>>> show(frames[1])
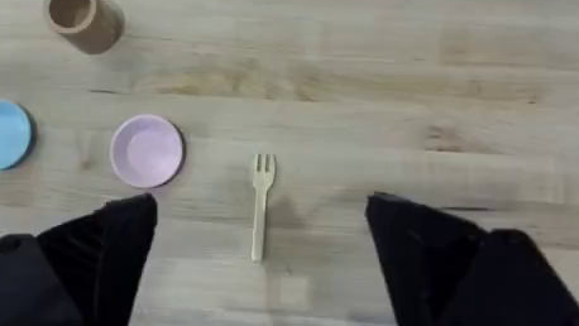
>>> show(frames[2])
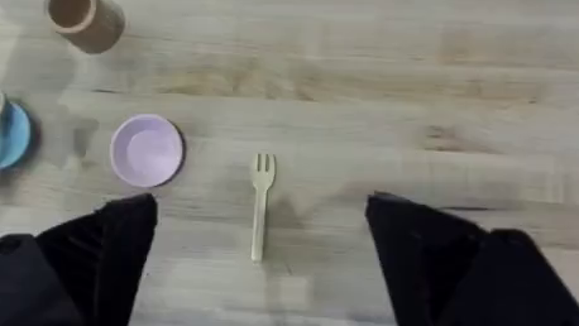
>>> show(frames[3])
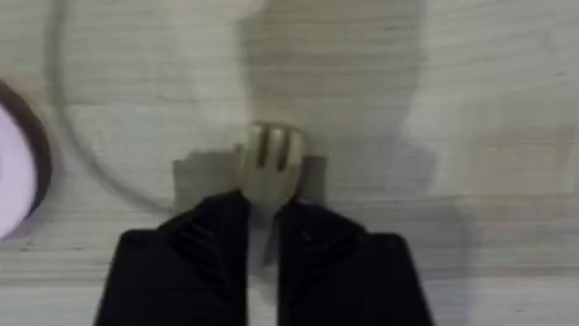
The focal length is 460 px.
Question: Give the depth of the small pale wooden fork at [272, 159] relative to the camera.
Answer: 20.2 cm

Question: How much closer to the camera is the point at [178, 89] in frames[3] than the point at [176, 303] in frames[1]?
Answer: 29.6 cm

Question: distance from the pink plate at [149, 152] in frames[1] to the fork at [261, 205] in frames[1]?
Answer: 13.4 cm

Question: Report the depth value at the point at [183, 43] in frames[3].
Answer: 17.5 cm

